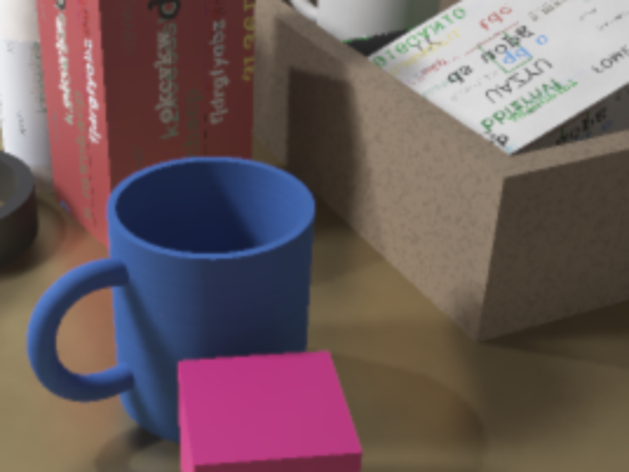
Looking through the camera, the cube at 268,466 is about 0.312 meters away.
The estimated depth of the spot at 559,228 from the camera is 0.440 meters.
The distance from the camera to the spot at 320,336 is 0.448 meters.
